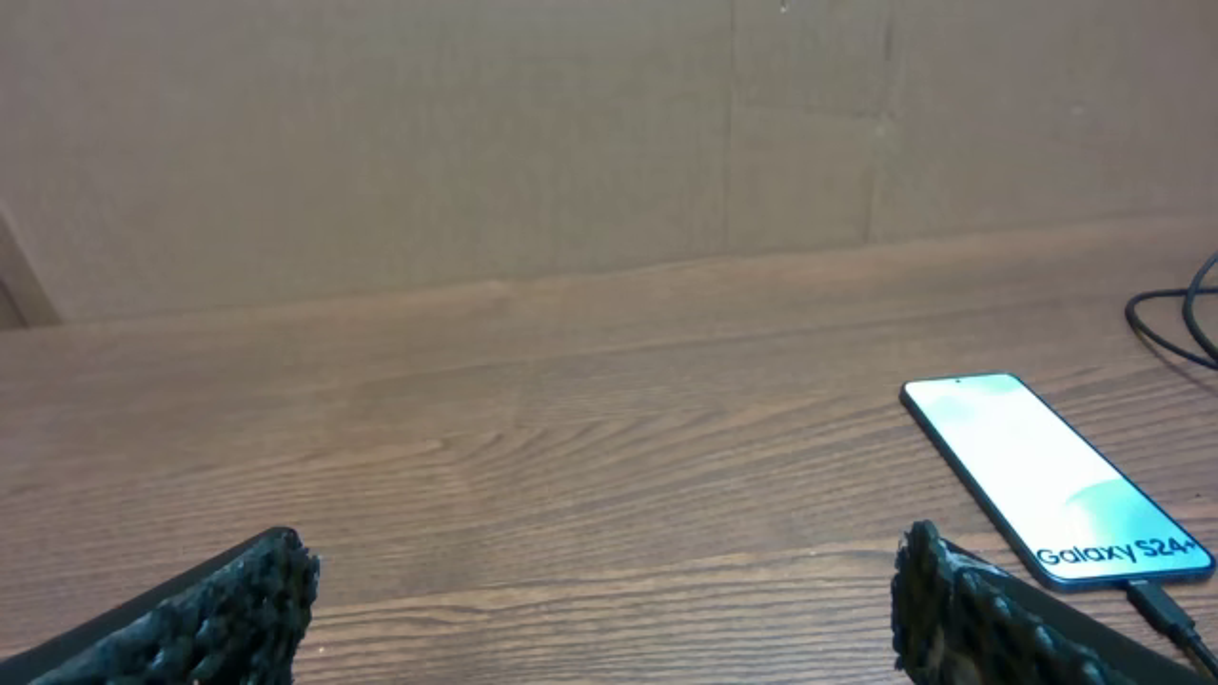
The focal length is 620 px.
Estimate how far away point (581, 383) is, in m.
0.45
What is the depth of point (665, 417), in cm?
40.4
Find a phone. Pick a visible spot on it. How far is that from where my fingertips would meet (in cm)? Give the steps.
Where the fingertips would meet: pixel (604, 562), depth ≈ 9.5 cm
Phone: pixel (1093, 535), depth ≈ 28.7 cm
Ahead = object depth - fingertip depth = 28.7 - 9.5 = 19.2 cm
Right of the fingertips ≈ 22.7 cm
Down from the fingertips ≈ 5.6 cm
Straight-line distance = √(ahead² + right² + down²) = √(19.2² + 22.7² + 5.6²) = 30.3 cm
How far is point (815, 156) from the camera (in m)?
0.60
